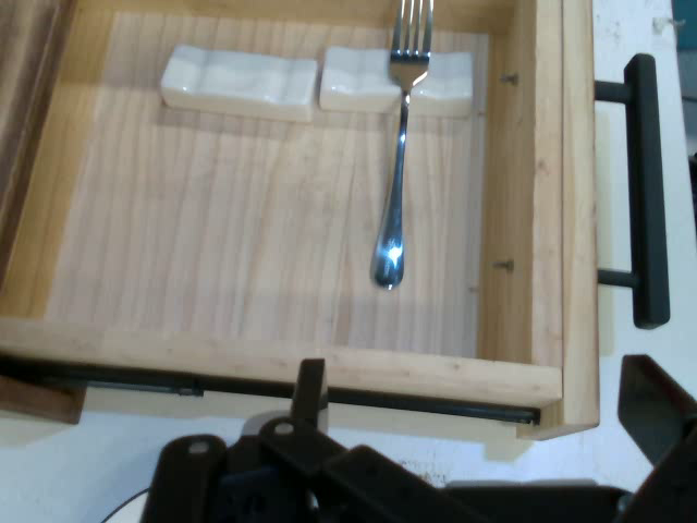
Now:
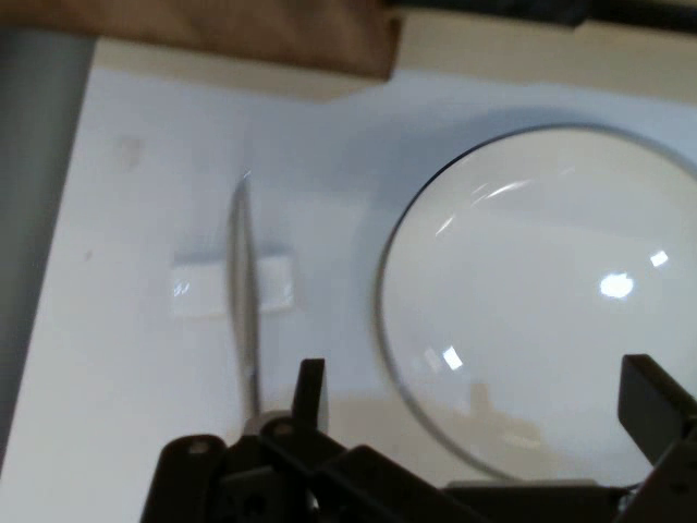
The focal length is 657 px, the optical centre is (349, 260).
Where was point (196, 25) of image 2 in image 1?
out of view
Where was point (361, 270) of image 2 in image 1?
out of view
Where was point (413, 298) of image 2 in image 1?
out of view
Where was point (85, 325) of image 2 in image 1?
out of view
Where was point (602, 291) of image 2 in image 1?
out of view
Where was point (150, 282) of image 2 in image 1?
out of view
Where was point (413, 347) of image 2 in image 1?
out of view
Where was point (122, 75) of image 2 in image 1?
out of view
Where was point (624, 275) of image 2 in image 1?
out of view
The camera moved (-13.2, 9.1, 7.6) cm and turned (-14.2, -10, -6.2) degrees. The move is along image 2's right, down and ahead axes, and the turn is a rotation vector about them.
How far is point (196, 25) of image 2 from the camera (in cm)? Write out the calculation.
In image 1: out of view, so can't triangulate
Depth ≈ 36.8 cm
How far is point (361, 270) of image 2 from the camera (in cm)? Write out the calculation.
In image 1: out of view, so can't triangulate
Depth ≈ 37.1 cm
